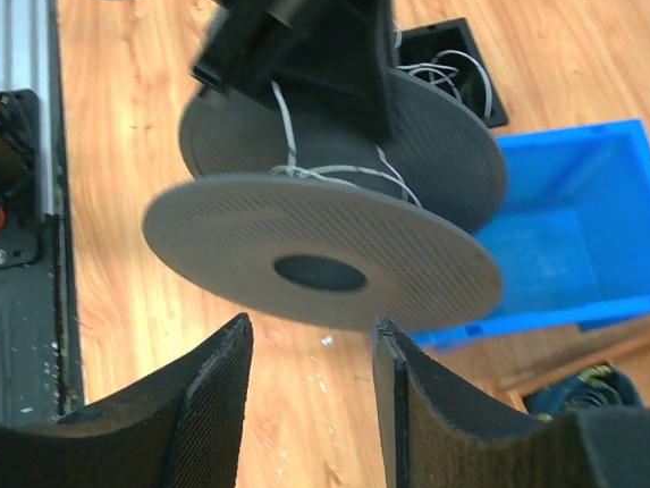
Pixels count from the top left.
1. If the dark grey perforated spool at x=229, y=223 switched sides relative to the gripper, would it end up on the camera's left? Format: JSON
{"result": "no"}
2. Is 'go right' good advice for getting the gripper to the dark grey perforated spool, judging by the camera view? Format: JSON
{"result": "no"}
